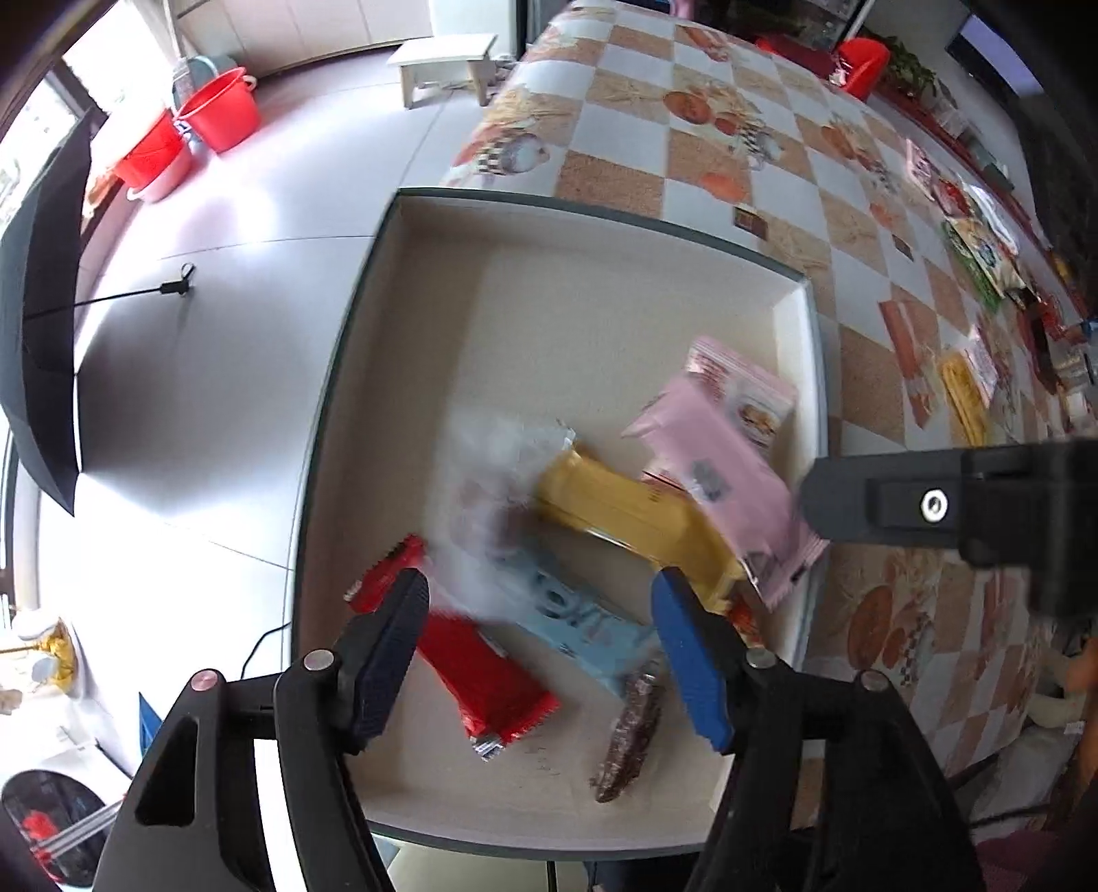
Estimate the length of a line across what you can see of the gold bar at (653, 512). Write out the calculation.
Real span: about 2.9 cm
Endpoints: (631, 552), (668, 486)
Apparent span = sqrt((668 - 631)^2 + (552 - 486)^2) = 76 px
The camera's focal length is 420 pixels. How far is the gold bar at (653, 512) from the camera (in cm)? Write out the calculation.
Distance = focal length * real span / apparent span = 420 * 2.9 / 76 = 16.0 cm
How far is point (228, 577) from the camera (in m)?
0.180
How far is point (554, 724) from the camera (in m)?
0.163
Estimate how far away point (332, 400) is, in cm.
14.8
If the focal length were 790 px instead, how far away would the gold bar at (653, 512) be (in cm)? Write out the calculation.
Distance = focal length * real span / apparent span = 790 * 2.9 / 76 = 30.1 cm
